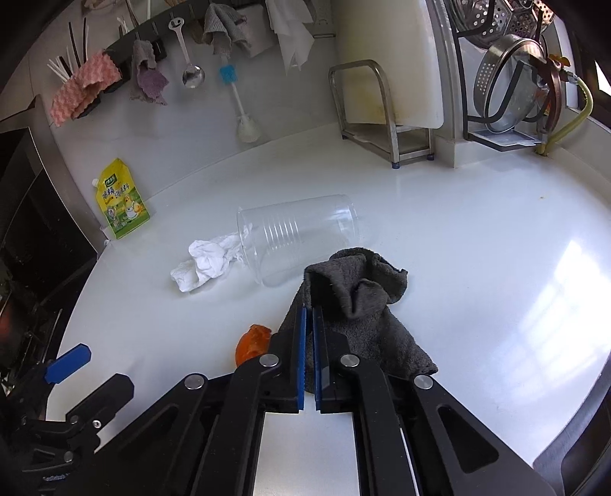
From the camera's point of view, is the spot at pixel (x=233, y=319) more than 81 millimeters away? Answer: yes
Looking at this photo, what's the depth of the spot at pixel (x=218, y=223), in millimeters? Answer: 328 millimeters
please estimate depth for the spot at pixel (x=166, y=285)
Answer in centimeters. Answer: 25.5 centimeters
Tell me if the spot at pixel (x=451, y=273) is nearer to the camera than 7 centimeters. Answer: no
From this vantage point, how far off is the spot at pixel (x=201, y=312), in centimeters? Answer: 20.8 centimeters
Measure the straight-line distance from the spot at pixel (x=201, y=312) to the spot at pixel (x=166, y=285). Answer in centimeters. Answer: 8.9 centimeters
